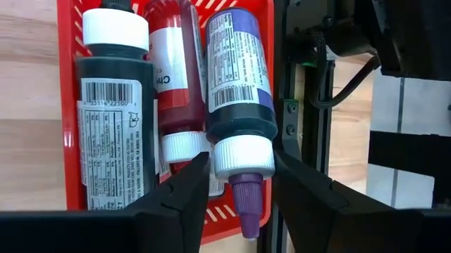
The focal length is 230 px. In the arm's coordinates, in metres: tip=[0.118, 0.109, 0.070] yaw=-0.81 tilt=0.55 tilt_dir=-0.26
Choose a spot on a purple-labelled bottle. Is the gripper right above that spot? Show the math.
Purple-labelled bottle: pixel (239, 105)
Spot straight below the gripper: (247, 163)
Offset right in the image ~ -0.007 m
Offset up in the image ~ 0.027 m
Image right, in the arm's axes = (cos(yaw), sin(yaw)) = (cos(-0.81), sin(-0.81)) = (0.689, -0.724)
Image up, in the arm's axes = (-sin(yaw), cos(yaw)) = (0.724, 0.689)
Move = offset right * image right + offset up * image up = -0.007 * (0.689, -0.724) + 0.027 * (0.724, 0.689) = (0.015, 0.024) m
Target = tip + move = (0.118, 0.109) + (0.015, 0.024) = (0.133, 0.133) m
Distance to move = sqrt(0.015**2 + 0.024**2) = 0.028 m
Lined up (within 0.02 m)? 0.028 >= 0.02, so no
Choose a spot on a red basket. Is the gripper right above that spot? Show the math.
Red basket: pixel (65, 105)
Spot straight below the gripper: (247, 163)
Offset right in the image ~ -0.075 m
Offset up in the image ~ 0.027 m
Image right, in the arm's axes = (cos(yaw), sin(yaw)) = (cos(-0.81), sin(-0.81)) = (0.689, -0.724)
Image up, in the arm's axes = (-sin(yaw), cos(yaw)) = (0.724, 0.689)
Move = offset right * image right + offset up * image up = -0.075 * (0.689, -0.724) + 0.027 * (0.724, 0.689) = (-0.032, 0.073) m
Target = tip + move = (0.118, 0.109) + (-0.032, 0.073) = (0.086, 0.182) m
Distance to move = sqrt((-0.032)**2 + 0.073**2) = 0.080 m
Lined up (within 0.02 m)? 0.080 >= 0.02, so no
